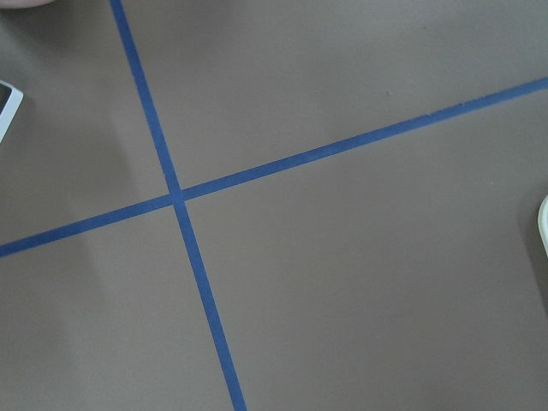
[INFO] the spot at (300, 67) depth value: 35 cm
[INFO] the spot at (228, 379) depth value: 33 cm
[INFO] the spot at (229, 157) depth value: 34 cm
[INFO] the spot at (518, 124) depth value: 36 cm
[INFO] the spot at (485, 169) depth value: 35 cm
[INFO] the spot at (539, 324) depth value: 35 cm
